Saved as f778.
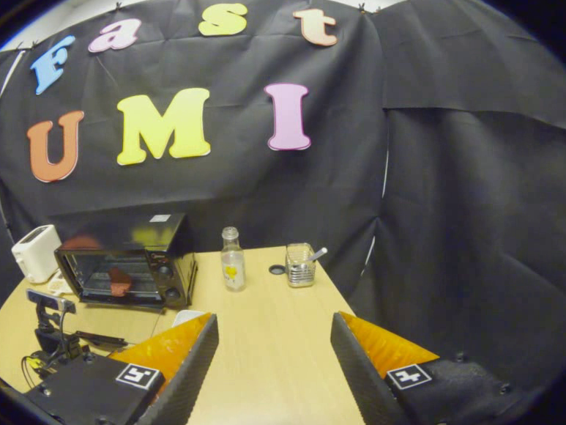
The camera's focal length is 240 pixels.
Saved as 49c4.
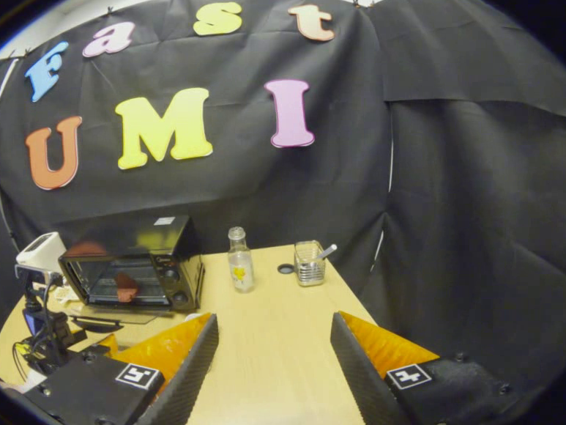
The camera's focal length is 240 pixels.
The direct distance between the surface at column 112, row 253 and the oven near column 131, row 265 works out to 57 mm.
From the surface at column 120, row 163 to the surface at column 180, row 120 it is 284 mm.
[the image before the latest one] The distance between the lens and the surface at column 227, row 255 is 565 mm.
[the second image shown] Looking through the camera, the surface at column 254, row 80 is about 733 mm away.
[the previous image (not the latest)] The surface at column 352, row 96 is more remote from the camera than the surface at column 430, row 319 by 170 mm.
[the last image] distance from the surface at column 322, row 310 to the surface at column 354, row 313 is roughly 79 mm
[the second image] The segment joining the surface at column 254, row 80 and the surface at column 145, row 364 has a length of 914 mm.
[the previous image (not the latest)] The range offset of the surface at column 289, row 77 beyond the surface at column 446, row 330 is 181 mm.
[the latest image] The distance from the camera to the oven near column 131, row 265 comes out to 425 mm.
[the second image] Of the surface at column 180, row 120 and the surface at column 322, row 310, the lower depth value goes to the surface at column 322, row 310.
